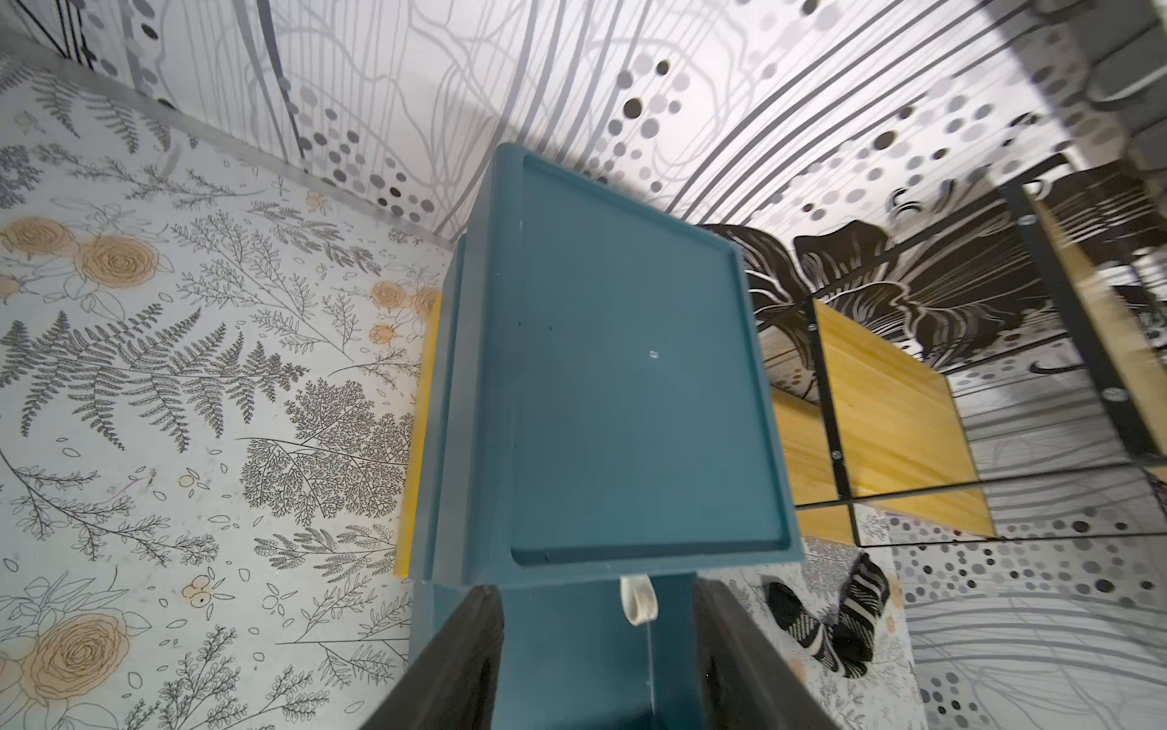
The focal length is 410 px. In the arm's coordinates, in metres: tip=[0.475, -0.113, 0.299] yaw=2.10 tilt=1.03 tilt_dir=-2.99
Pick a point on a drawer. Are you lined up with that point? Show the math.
Drawer: at (631, 379)
Going straight down, the gripper lands at: (400, 587)
Error right in the image ~ 0.065 m
Error up in the image ~ 0.094 m
Image right, in the arm's axes = (cos(yaw), sin(yaw)) = (cos(2.10), sin(2.10)) = (-0.505, 0.863)
Image up, in the arm's axes = (-sin(yaw), cos(yaw)) = (-0.863, -0.505)
Move = error right * image right + error up * image up = 0.065 * (-0.505, 0.863) + 0.094 * (-0.863, -0.505) = (-0.114, 0.009) m
Goal = tip + move = (0.475, -0.113) + (-0.114, 0.009) = (0.361, -0.104) m
Distance to move = sqrt((-0.114)**2 + 0.009**2) = 0.114 m
Lined up (within 0.02 m)? 0.114 >= 0.02, so no
